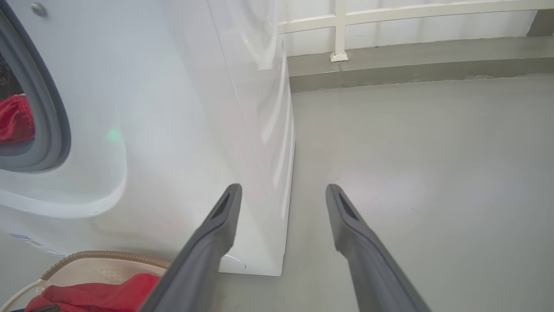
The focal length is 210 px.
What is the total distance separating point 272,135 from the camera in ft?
1.071

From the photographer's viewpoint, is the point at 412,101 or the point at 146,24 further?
the point at 412,101

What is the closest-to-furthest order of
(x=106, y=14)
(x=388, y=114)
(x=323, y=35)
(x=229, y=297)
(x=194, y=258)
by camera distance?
(x=194, y=258)
(x=106, y=14)
(x=229, y=297)
(x=388, y=114)
(x=323, y=35)

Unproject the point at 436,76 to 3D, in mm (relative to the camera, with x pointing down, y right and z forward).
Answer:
(-298, 593, 778)

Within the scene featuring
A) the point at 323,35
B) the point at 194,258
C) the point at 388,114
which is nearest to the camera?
the point at 194,258

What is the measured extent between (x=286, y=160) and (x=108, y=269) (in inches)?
15.26

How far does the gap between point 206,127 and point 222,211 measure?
0.082 meters

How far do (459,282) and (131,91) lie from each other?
0.520m

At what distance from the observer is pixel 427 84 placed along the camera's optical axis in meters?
0.776

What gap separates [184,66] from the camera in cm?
12.0

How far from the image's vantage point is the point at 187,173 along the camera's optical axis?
0.619 feet

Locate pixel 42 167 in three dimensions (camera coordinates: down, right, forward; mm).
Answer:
(14, -288, 244)

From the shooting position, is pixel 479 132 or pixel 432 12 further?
pixel 432 12

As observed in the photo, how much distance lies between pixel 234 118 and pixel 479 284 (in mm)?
474

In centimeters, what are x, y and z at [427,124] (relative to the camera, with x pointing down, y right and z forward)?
(-9.5, 45.4, 63.4)

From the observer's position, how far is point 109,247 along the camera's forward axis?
0.368 meters

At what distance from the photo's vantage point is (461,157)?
52.9 centimetres

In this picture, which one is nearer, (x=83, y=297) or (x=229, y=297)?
(x=83, y=297)

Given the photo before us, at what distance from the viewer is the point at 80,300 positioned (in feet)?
0.917

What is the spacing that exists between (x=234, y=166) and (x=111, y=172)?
158 millimetres

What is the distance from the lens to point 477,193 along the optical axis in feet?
1.490

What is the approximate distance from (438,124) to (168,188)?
733mm

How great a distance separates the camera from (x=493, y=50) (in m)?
0.758
